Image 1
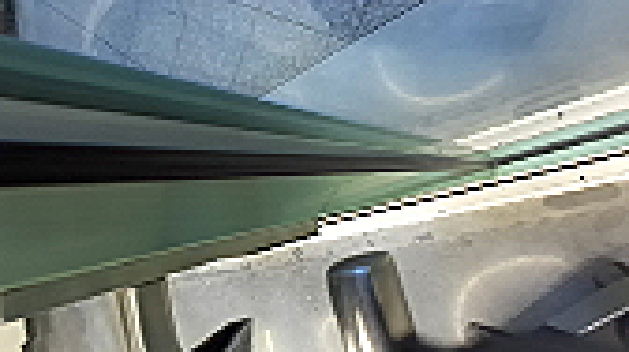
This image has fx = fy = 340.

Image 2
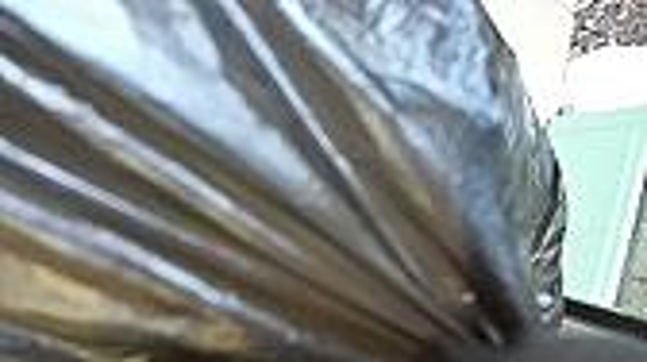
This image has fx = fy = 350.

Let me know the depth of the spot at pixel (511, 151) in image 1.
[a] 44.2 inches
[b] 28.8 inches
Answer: b
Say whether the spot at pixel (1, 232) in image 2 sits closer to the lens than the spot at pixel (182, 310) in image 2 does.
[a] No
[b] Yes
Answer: b
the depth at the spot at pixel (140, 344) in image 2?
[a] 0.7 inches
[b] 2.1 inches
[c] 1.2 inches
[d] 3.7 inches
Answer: d
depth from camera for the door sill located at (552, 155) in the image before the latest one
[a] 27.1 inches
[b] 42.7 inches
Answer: a
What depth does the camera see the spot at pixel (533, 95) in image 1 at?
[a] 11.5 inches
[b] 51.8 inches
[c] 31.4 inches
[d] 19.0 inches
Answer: c
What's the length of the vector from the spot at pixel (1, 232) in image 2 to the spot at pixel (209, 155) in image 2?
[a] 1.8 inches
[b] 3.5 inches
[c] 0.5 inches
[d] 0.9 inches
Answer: a
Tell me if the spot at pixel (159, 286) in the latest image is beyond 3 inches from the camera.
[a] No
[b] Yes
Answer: b
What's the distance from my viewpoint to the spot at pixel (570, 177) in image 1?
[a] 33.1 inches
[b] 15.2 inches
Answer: a
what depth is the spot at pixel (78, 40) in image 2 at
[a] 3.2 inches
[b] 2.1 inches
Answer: a
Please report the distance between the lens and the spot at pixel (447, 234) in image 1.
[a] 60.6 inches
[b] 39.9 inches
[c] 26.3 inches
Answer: b
